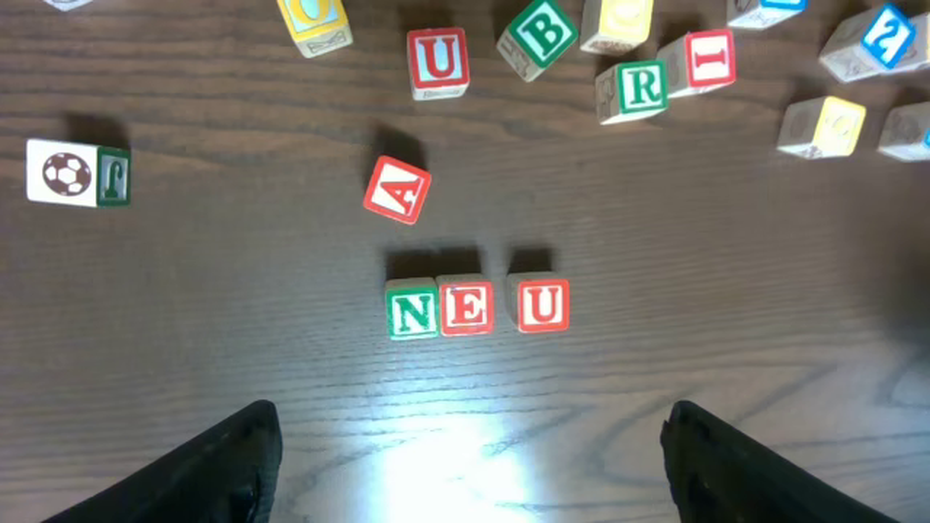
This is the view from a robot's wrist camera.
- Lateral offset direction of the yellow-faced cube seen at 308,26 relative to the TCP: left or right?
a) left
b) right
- a
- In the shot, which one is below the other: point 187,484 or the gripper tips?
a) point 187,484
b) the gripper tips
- a
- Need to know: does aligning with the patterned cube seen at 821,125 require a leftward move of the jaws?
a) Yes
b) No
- b
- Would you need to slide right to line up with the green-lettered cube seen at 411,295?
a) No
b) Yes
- a
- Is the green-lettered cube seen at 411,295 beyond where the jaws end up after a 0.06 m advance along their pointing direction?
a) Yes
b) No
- a
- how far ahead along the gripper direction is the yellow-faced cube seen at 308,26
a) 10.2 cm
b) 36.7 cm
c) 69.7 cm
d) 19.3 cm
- d
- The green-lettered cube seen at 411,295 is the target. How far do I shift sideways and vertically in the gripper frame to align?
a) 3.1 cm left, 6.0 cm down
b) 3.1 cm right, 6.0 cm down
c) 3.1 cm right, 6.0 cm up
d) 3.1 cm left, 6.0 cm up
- a
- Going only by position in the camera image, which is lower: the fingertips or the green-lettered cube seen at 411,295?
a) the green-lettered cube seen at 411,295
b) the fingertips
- b
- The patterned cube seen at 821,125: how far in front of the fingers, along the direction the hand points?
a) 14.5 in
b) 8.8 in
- b
